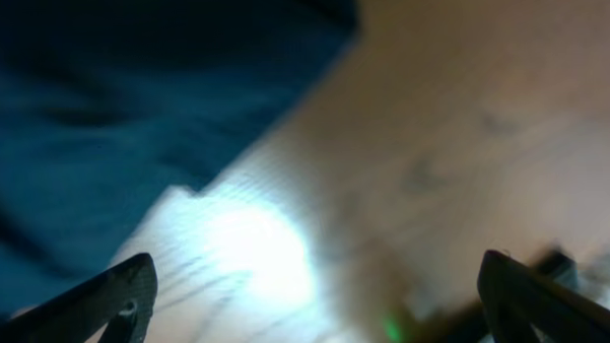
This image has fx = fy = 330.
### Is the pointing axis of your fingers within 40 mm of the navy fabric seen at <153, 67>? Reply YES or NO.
NO

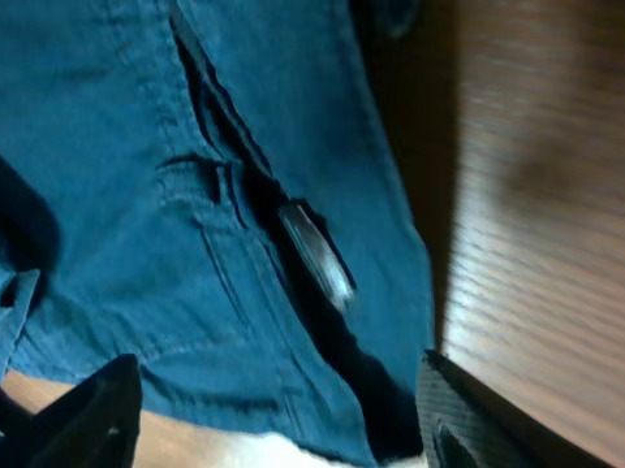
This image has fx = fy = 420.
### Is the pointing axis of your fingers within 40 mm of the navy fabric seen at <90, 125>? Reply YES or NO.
NO

